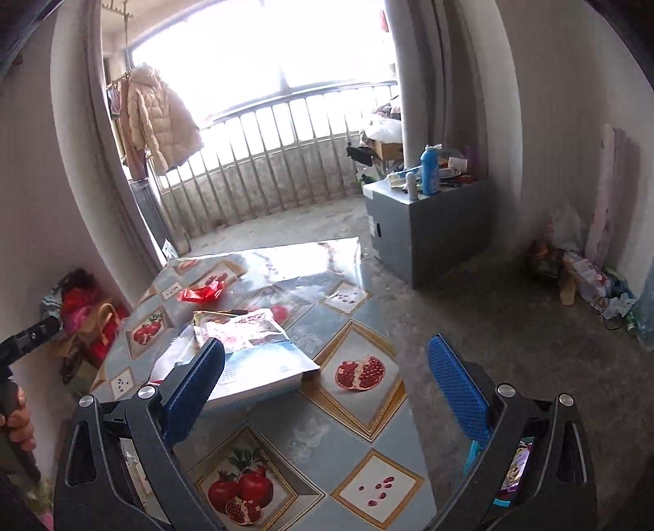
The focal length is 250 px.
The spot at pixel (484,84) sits 2.6 ft from the camera.
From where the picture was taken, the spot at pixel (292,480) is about 0.6 ft away.
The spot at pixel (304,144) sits 6.6 ft from the camera.
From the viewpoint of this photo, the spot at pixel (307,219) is 6.6 ft away.
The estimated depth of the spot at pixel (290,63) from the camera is 5.5 ft.
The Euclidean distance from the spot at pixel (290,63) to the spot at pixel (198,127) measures 3.3 ft.
